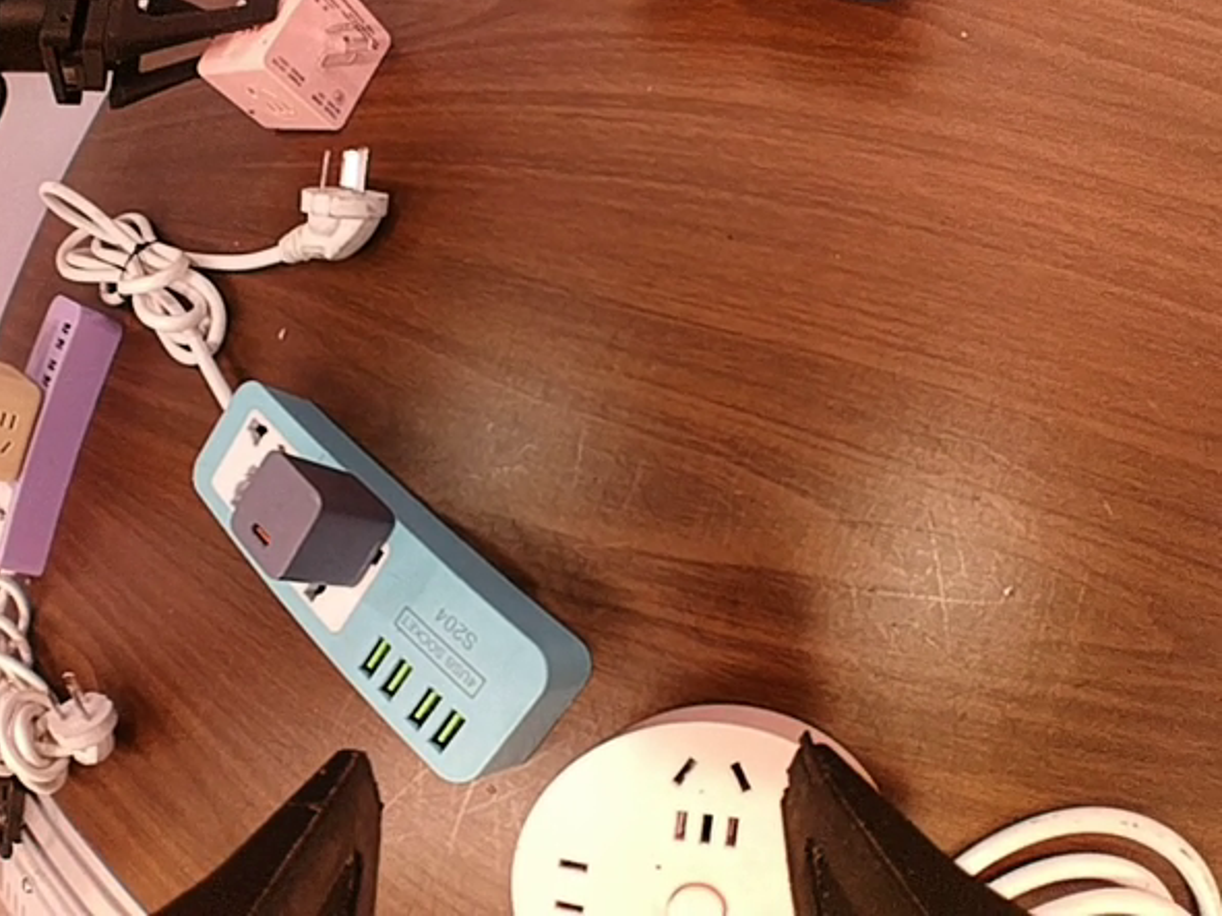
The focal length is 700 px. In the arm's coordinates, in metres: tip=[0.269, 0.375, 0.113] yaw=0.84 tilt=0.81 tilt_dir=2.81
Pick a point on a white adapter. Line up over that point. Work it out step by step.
White adapter: pixel (664, 821)
Where the gripper would land: (695, 729)
Error right in the picture ≈ -0.008 m
Error up in the picture ≈ -0.024 m
Picture right, in the arm's axes = (cos(yaw), sin(yaw)) = (cos(0.84), sin(0.84)) = (0.667, 0.745)
Picture up, in the arm's axes = (-sin(yaw), cos(yaw)) = (-0.745, 0.667)
Move = error right * picture right + error up * picture up = -0.008 * (0.667, 0.745) + (-0.024) * (-0.745, 0.667) = (0.013, -0.022) m
Target = tip + move = (0.269, 0.375) + (0.013, -0.022) = (0.282, 0.353) m
Length of the move = sqrt(0.013^2 + (-0.022)^2) = 0.026 m
Already lined up (within 0.02 m)? 0.026 >= 0.02, so no
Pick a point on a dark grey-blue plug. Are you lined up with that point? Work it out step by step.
Dark grey-blue plug: pixel (309, 522)
Where the gripper would land: (695, 729)
Error right in the picture ≈ -0.088 m
Error up in the picture ≈ 0.052 m
Picture right, in the arm's axes = (cos(yaw), sin(yaw)) = (cos(0.84), sin(0.84)) = (0.667, 0.745)
Picture up, in the arm's axes = (-sin(yaw), cos(yaw)) = (-0.745, 0.667)
Move = error right * picture right + error up * picture up = -0.088 * (0.667, 0.745) + 0.052 * (-0.745, 0.667) = (-0.097, -0.031) m
Target = tip + move = (0.269, 0.375) + (-0.097, -0.031) = (0.172, 0.344) m
Length of the move = sqrt((-0.097)^2 + (-0.031)^2) = 0.102 m
Lined up (within 0.02 m)? 0.102 >= 0.02, so no
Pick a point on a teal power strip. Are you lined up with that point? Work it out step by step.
Teal power strip: pixel (462, 662)
Where the gripper would land: (695, 729)
Error right in the picture ≈ -0.062 m
Error up in the picture ≈ 0.017 m
Picture right, in the arm's axes = (cos(yaw), sin(yaw)) = (cos(0.84), sin(0.84)) = (0.667, 0.745)
Picture up, in the arm's axes = (-sin(yaw), cos(yaw)) = (-0.745, 0.667)
Move = error right * picture right + error up * picture up = -0.062 * (0.667, 0.745) + 0.017 * (-0.745, 0.667) = (-0.054, -0.035) m
Target = tip + move = (0.269, 0.375) + (-0.054, -0.035) = (0.215, 0.340) m
Length of the move = sqrt((-0.054)^2 + (-0.035)^2) = 0.064 m
Lined up (within 0.02 m)? 0.064 >= 0.02, so no
